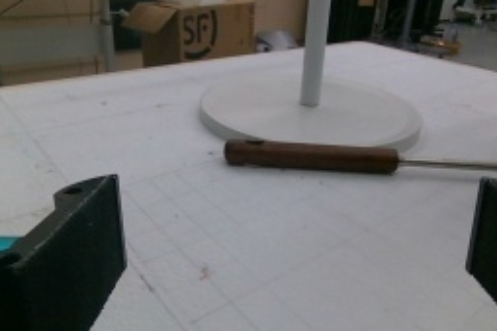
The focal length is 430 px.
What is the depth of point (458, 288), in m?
0.203
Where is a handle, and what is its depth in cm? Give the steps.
Position in the image: (247, 151)
Edges: (225, 152), (397, 161)
Size in pixels = √((397 - 225)² + (161 - 152)²) = 172 px
True size ≈ 12.2 cm
Depth = focal length · true size / size in pixels = 430 · 12.2 / 172 = 30.5 cm
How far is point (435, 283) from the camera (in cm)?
20.6
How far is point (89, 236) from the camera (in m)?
0.084
